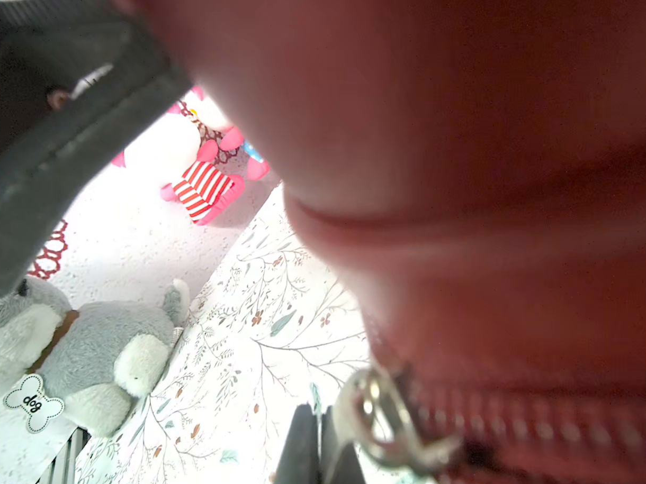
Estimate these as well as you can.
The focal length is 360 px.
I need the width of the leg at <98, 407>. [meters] 0.063 m
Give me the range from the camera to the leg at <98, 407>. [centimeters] 41.4 cm
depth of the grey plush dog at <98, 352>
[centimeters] 42.0 cm
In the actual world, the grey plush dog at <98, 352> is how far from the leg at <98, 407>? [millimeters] 58 mm
